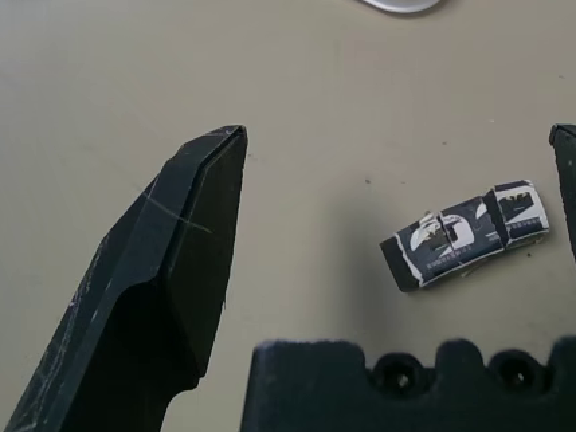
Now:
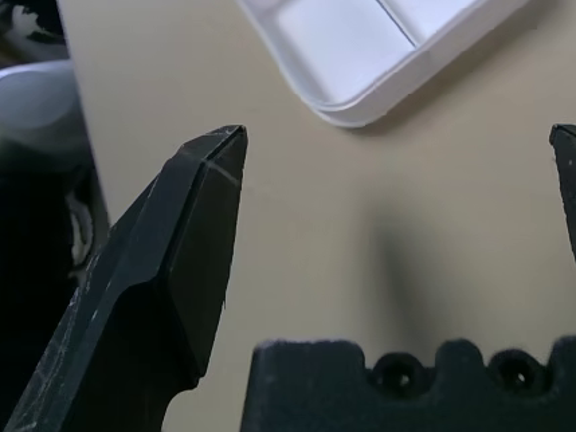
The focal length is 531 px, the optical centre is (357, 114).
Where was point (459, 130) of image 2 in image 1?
[260, 167]
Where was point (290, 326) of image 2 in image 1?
hidden
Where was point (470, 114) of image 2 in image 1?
[269, 153]
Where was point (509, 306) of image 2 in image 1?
[299, 317]
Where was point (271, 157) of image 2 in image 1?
[90, 202]
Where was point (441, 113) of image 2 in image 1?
hidden
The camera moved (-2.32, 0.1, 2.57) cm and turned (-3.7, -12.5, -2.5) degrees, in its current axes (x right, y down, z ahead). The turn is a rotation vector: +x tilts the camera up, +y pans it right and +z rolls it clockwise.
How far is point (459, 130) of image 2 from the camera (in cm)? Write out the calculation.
In image 1: (260, 167)
Lens distortion: small
Without the rotation = (260, 167) rotated by (3.7, 12.5, 2.5) degrees = (376, 130)
Shift in x = 376 - 459 = -83 px
Pixels from centre = 376 - 357 = 19 px
Depth = (focal length * move right - pixels from centre * move ahead) / shift = (531 * (-2.32) - 19 * 2.57) / (-83) = (-1231.92 - 48.83) / (-83) = -1280.75 / (-83) = 15.4 cm
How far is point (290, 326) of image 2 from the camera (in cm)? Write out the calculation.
In image 1: hidden, so can't triangulate
Depth ~ 14.7 cm
